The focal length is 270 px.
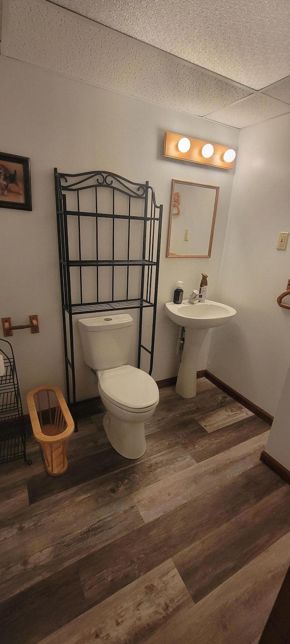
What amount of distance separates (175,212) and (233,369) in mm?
1385

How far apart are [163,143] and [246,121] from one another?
63cm

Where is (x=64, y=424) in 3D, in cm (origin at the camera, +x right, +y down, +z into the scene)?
(-55, 71, 189)

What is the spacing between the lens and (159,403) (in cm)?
227

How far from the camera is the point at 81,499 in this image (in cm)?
146

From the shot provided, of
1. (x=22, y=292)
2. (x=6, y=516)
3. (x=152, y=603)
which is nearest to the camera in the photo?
(x=152, y=603)

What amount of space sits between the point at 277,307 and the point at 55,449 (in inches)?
68.6

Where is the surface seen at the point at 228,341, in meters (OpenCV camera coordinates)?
(0.73, 0.17, 2.38)

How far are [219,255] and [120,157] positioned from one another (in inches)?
43.7

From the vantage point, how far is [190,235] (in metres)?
2.14

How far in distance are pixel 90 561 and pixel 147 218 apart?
1835mm

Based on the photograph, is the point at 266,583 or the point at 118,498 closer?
the point at 266,583

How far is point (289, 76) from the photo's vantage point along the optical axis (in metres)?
1.33

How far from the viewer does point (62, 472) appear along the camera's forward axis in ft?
5.23

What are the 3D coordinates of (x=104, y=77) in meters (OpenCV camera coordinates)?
(-0.21, -1.30, 1.45)

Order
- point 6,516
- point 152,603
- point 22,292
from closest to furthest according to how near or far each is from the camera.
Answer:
point 152,603
point 6,516
point 22,292

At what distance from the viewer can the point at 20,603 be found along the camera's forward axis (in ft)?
3.46

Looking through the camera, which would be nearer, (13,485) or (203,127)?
(13,485)

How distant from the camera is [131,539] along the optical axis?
50.7 inches

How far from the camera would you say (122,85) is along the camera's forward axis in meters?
1.52

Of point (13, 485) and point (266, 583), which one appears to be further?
point (13, 485)

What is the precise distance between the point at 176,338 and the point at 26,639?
1.86 m

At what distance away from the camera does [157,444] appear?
1859mm
